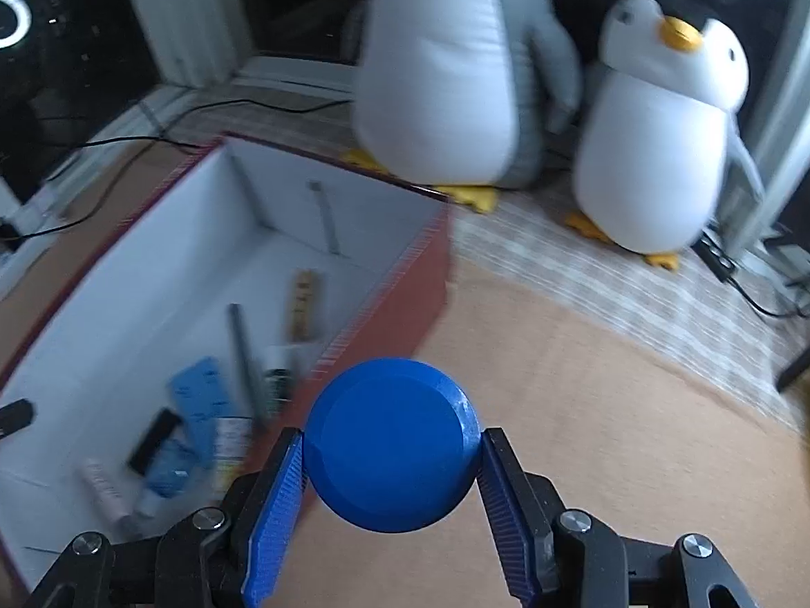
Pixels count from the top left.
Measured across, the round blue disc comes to five centimetres.
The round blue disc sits eleven centimetres from the camera.
